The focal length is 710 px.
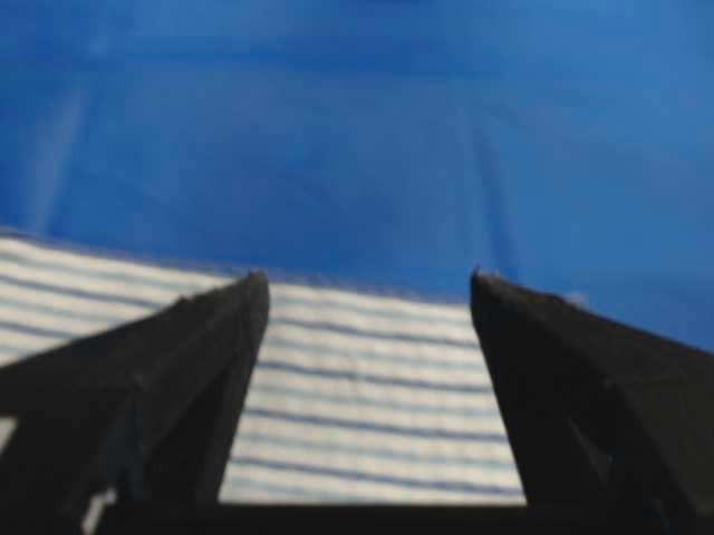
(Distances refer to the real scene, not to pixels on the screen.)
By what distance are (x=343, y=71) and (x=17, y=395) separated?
471 mm

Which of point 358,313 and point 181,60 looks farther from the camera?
point 181,60

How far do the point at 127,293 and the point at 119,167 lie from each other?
101mm

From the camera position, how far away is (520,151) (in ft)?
1.578

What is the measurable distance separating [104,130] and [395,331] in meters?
0.246

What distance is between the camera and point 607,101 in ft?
1.683

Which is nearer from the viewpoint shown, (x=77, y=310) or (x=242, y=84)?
(x=77, y=310)

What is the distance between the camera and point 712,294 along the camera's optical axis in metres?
0.414

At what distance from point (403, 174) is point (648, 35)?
0.255m

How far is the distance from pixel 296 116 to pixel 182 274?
0.149 m

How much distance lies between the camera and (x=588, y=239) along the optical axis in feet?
1.438

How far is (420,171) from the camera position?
0.468 m

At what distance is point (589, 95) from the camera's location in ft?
1.694

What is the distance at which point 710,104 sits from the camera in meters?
0.514

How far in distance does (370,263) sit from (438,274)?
1.60 inches

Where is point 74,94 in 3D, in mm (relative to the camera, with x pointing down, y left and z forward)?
(-120, 191, 501)

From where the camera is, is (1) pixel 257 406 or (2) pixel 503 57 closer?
(1) pixel 257 406

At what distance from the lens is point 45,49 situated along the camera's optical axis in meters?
0.528

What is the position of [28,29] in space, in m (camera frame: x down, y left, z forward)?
(-0.179, 0.242, 0.541)

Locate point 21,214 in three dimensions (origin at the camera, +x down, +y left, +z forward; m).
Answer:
(-0.030, 0.198, 0.435)

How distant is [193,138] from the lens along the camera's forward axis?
0.478 m
